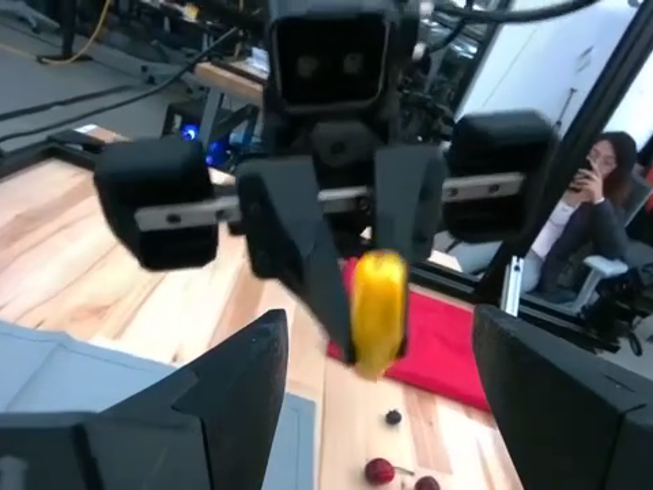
At what distance from the camera does the spot at pixel (319,278) appear? (Unit: millimeters) Answer in JSON.
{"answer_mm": 152}

Which of the spot at pixel (255,350) and the spot at pixel (324,229) is the camera farther from? Answer in JSON.
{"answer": "spot at pixel (324,229)"}

what depth is the spot at pixel (11,56) at
(Unit: millimeters) Answer in JSON.
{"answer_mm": 3705}

Tell me how far into the scene the spot at pixel (244,59) sits, measured from the camera. (Unit: millimeters) Answer in JSON.
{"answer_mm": 2283}

the spot at pixel (528,300) further than 400 mm from cam
Answer in JSON.
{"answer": true}

How far off is the spot at pixel (165,366) from whoever took this picture? (Unit: millimeters) Answer in JSON.
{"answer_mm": 398}

